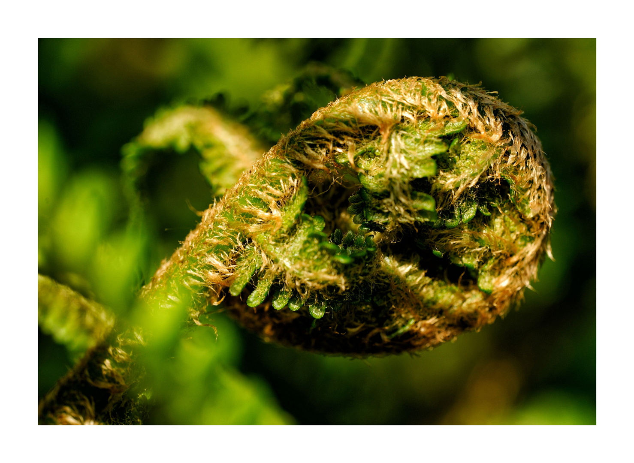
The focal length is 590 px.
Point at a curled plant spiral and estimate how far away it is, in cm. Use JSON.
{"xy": [376, 223], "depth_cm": 4.6}
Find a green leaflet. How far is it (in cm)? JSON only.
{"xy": [245, 270], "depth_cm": 4.8}
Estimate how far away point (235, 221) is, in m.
0.05
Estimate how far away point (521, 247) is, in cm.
5.2
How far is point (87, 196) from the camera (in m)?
0.07
